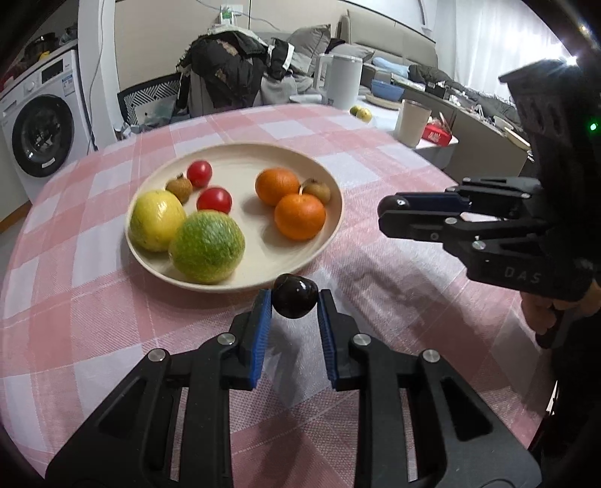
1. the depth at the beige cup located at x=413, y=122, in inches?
24.9 inches
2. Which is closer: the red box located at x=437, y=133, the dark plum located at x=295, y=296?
the dark plum
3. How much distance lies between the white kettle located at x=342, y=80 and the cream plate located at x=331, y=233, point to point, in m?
0.904 metres
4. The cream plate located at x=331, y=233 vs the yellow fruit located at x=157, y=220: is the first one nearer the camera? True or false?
false
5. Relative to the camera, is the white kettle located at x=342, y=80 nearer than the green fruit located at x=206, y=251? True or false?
false
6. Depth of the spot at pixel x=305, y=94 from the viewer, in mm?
1260 millimetres
